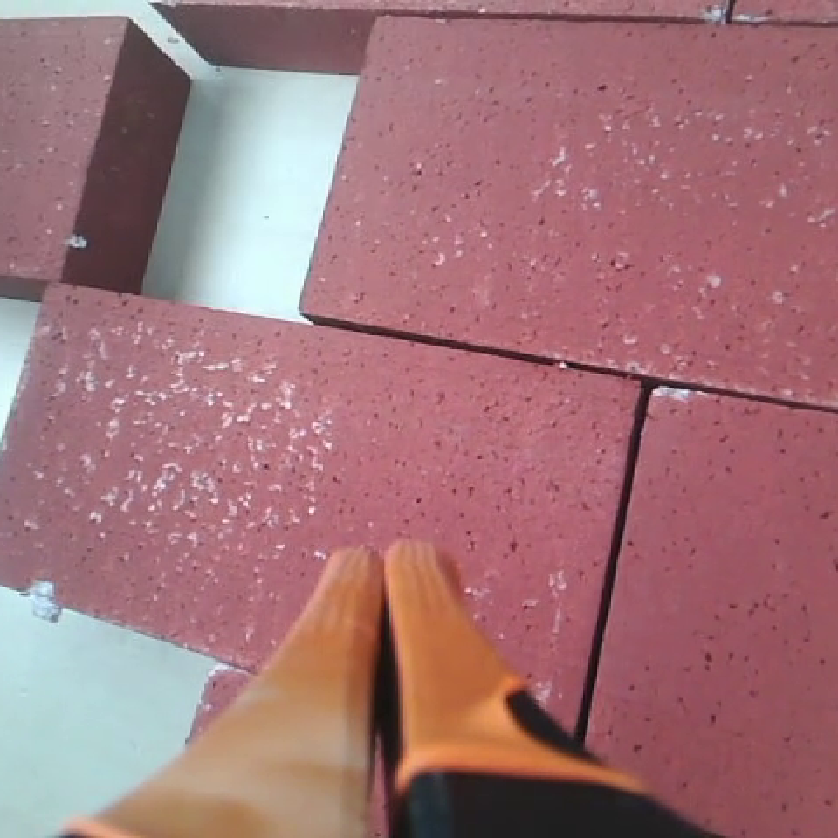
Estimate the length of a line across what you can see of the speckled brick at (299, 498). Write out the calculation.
True size ≈ 11.1 cm
Edges: (272, 645), (331, 328)
Apparent size = √((331 - 272)² + (645 - 328)²) = 322 px
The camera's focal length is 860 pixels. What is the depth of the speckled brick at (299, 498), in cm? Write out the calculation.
Depth = focal length × true size / apparent size = 860 × 11.1 / 322 = 29.6 cm
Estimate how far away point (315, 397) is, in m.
0.303
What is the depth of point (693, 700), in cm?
24.1
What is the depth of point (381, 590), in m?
0.101
